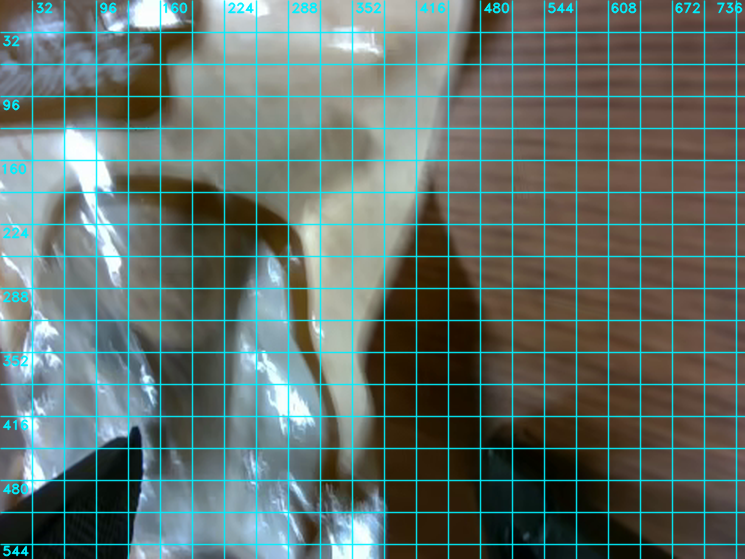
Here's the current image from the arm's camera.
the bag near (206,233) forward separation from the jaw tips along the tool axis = 16 mm
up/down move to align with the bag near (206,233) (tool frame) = Up: 40 mm
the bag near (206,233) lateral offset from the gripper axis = Left: 19 mm
